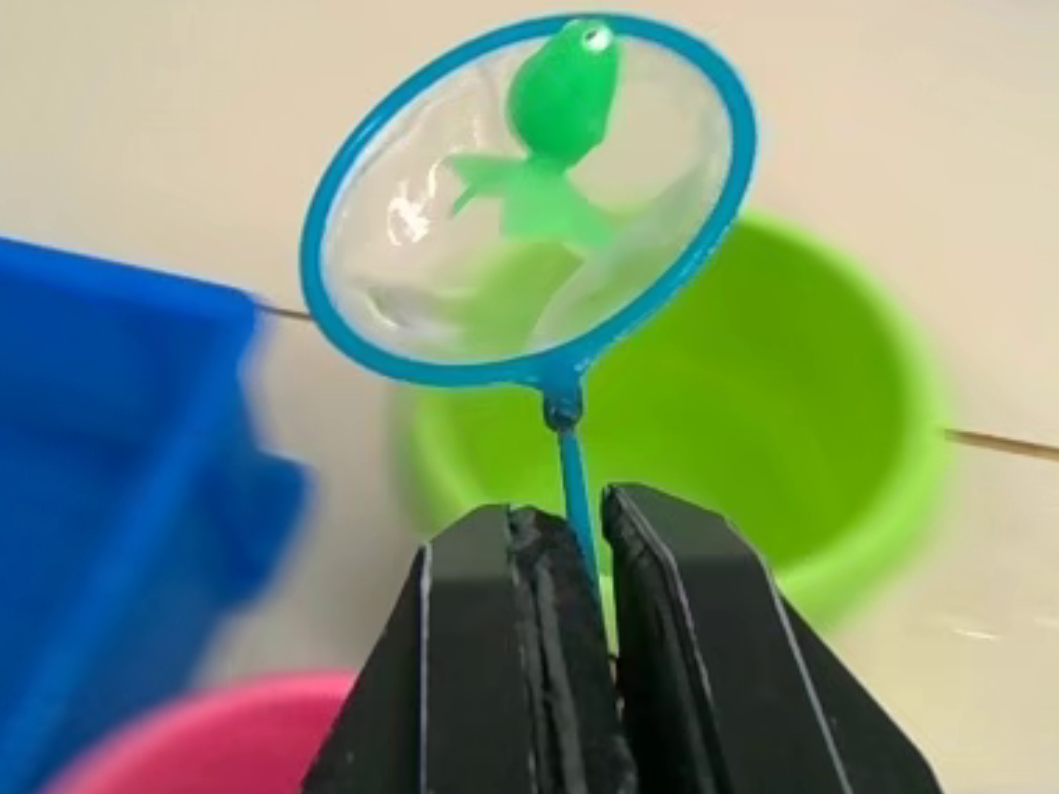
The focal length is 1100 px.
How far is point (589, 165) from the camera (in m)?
0.170
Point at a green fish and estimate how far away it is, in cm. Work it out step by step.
Position in the image: (564, 87)
Edge pixels: (530, 239), (537, 52)
Apparent size = √((537 − 530)² + (239 − 52)²) = 187 px
Actual size ≈ 2.9 cm
Distance = focal length × actual size ÷ apparent size = 1100 × 2.9 ÷ 187 = 17.1 cm
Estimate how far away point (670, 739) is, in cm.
6.5
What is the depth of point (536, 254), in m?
0.169
